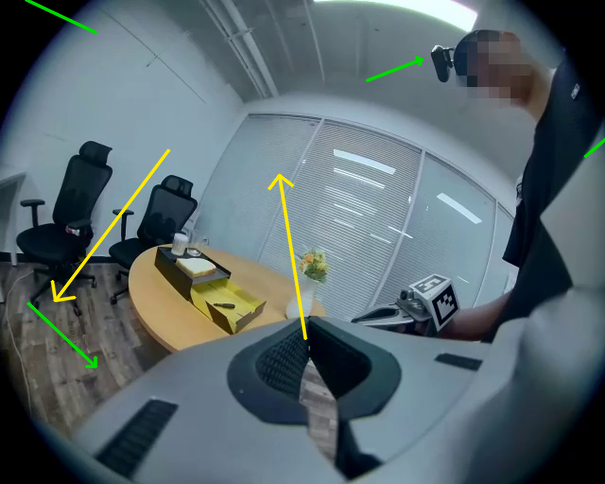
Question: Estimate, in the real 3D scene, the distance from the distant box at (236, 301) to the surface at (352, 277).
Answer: roughly 0.909 m

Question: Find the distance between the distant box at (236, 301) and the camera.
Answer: roughly 0.510 m

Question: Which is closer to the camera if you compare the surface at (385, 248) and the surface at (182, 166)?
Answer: the surface at (385, 248)

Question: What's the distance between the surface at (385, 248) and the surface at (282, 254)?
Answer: roughly 0.889 m

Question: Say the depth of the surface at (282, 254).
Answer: roughly 1.276 m

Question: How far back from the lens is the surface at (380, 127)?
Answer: roughly 1.140 m

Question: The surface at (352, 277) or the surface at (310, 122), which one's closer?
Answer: the surface at (352, 277)

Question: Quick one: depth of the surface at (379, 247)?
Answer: roughly 1.096 m

